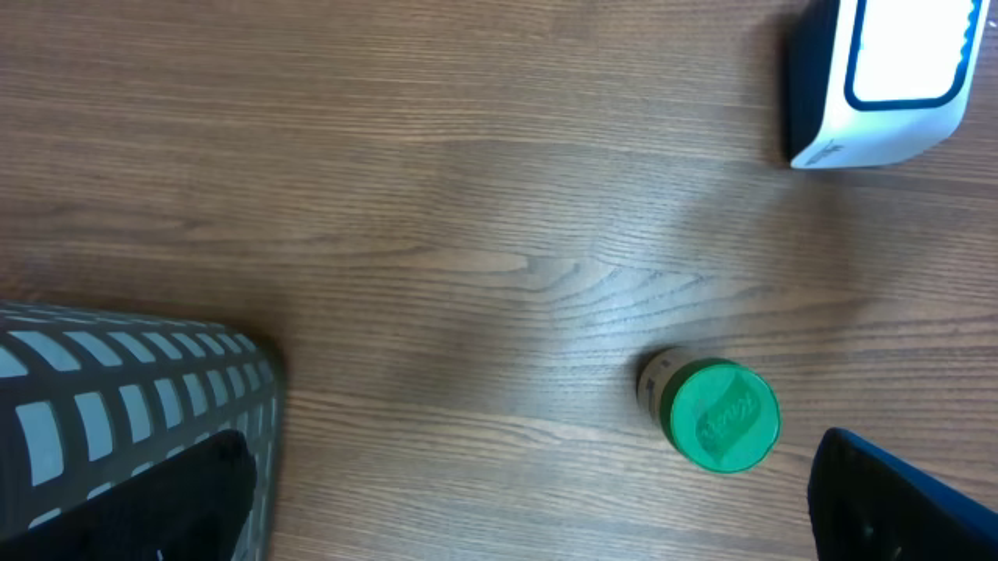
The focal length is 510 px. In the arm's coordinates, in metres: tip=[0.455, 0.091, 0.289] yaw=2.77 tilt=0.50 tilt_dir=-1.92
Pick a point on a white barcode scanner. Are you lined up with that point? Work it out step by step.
White barcode scanner: pixel (881, 61)
Where the gripper would land: (504, 343)
Error right in the image ≈ 0.232 m
Error up in the image ≈ 0.182 m
Image right, in the arm's axes = (cos(yaw), sin(yaw)) = (cos(2.77), sin(2.77)) = (-0.932, 0.363)
Image up, in the arm's axes = (-sin(yaw), cos(yaw)) = (-0.363, -0.932)
Move = error right × image right + error up × image up = 0.232 × (-0.932, 0.363) + 0.182 × (-0.363, -0.932) = (-0.282, -0.085) m
Target = tip + move = (0.455, 0.091) + (-0.282, -0.085) = (0.173, 0.006) m
Distance to move = √((-0.282)² + (-0.085)²) = 0.295 m
Lined up (within 0.02 m)? 0.295 ≥ 0.02, so no
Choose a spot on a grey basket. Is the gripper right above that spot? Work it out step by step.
Grey basket: pixel (127, 384)
Where the gripper would land: (504, 343)
Error right in the image ≈ -0.150 m
Error up in the image ≈ -0.003 m
Image right, in the arm's axes = (cos(yaw), sin(yaw)) = (cos(2.77), sin(2.77)) = (-0.932, 0.363)
Image up, in the arm's axes = (-sin(yaw), cos(yaw)) = (-0.363, -0.932)
Move = error right × image right + error up × image up = -0.150 × (-0.932, 0.363) + (-0.003) × (-0.363, -0.932) = (0.141, -0.052) m
Target = tip + move = (0.455, 0.091) + (0.141, -0.052) = (0.596, 0.039) m
Distance to move = √(0.141² + (-0.052)²) = 0.150 m
Lined up (within 0.02 m)? 0.150 ≥ 0.02, so no
